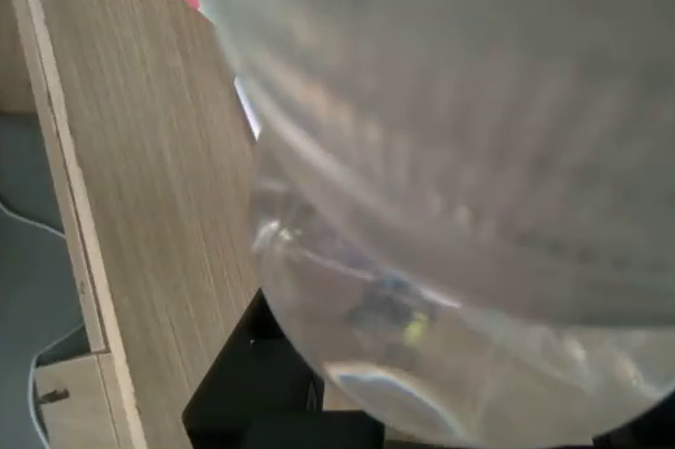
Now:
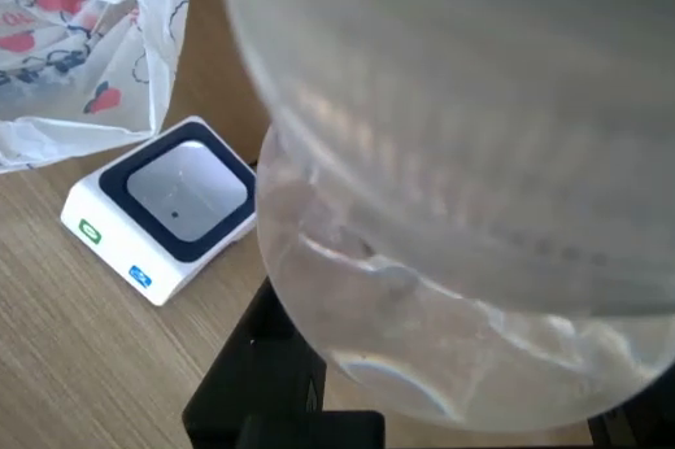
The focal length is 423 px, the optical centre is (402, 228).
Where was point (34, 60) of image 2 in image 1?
out of view
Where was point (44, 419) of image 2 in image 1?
[153, 210]
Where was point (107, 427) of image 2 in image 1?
[190, 243]
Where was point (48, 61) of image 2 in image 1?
out of view
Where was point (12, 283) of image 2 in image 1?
[175, 103]
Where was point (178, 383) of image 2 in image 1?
[251, 244]
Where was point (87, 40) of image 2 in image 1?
out of view
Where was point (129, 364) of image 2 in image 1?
[224, 207]
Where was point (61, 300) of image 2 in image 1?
[200, 133]
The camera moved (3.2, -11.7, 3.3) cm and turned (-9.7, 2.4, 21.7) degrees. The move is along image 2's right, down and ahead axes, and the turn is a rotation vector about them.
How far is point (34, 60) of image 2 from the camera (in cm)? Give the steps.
In image 1: out of view, so can't triangulate
Depth by eye ≈ 34.5 cm
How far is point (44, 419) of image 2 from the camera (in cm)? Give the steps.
In image 1: (153, 210)
Lens distortion: too large to triangulate
Depth by eye ≈ 26.9 cm
